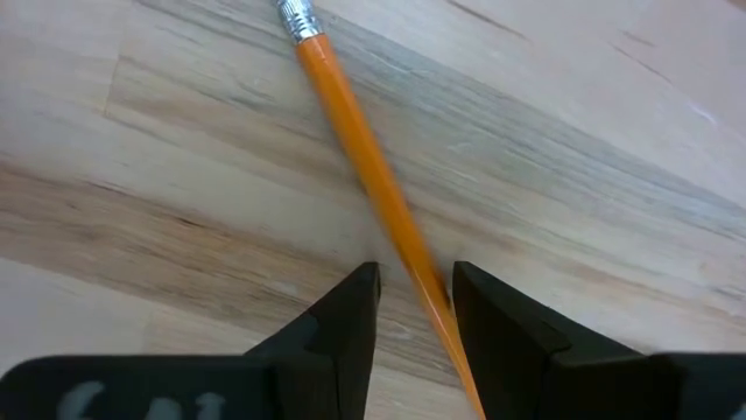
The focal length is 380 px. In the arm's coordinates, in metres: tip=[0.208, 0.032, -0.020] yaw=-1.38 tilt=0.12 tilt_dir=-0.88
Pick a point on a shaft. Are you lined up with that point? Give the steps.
Shaft: pixel (431, 291)
Going straight down, the gripper lands at: (411, 280)
Error right in the image ~ 0.004 m
Error up in the image ~ 0.000 m
Image right, in the arm's axes = (cos(yaw), sin(yaw)) = (cos(-1.38), sin(-1.38)) = (0.190, -0.982)
Image up, in the arm's axes = (-sin(yaw), cos(yaw)) = (0.982, 0.190)
Move = error right * image right + error up * image up = 0.004 * (0.190, -0.982) + 0.000 * (0.982, 0.190) = (0.001, -0.004) m
Target = tip + move = (0.208, 0.032) + (0.001, -0.004) = (0.209, 0.028) m
Distance to move = sqrt(0.001**2 + (-0.004)**2) = 0.004 m
Lined up (within 0.02 m)? 0.004 < 0.02, so yes
